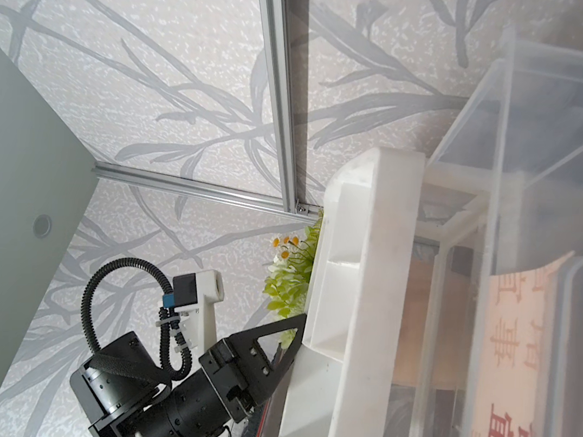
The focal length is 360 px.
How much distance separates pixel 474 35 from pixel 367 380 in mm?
450

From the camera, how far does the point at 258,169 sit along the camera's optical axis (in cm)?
85.9

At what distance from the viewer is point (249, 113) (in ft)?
2.331

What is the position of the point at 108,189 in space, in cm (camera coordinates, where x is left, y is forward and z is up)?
(49.7, 101.5, 7.0)

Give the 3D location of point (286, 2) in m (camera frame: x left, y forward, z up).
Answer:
(0.006, 0.485, 0.252)

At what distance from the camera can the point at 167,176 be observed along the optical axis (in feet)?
3.245

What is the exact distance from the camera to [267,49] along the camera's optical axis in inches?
20.64

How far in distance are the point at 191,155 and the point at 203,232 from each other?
18.5 cm

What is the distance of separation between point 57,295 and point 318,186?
2.230 feet

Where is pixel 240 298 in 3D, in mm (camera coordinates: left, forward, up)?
(124, 874, -182)

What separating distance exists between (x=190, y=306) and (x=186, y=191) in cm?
66.8

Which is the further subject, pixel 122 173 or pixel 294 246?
pixel 122 173

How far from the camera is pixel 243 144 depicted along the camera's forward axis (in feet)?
2.598

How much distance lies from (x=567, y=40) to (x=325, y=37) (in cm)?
29.9

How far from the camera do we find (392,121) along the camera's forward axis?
24.89 inches

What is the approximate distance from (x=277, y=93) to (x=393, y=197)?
0.411 metres

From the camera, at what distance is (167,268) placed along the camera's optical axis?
0.913 m

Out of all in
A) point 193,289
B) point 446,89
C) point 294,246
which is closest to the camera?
point 193,289

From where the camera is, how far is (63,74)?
29.77 inches

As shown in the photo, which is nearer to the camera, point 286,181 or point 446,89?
point 446,89

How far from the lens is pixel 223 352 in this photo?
1.073ft

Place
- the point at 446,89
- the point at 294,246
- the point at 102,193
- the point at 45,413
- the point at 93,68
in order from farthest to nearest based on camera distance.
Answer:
the point at 102,193 → the point at 45,413 → the point at 93,68 → the point at 446,89 → the point at 294,246

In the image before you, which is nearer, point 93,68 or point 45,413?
point 93,68
